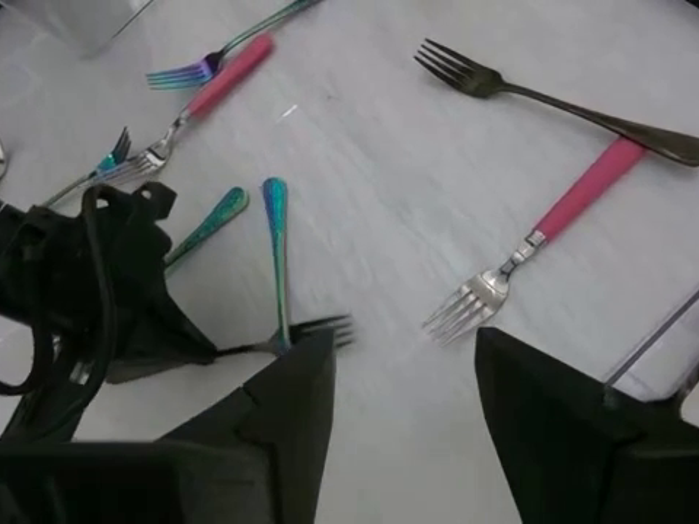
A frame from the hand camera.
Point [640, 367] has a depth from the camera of 270 mm.
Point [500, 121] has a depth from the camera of 338 mm.
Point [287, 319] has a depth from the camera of 340 mm.
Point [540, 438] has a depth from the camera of 75 mm.
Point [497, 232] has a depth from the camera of 315 mm.
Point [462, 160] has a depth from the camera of 337 mm.
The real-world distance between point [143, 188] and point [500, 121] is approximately 257 mm.
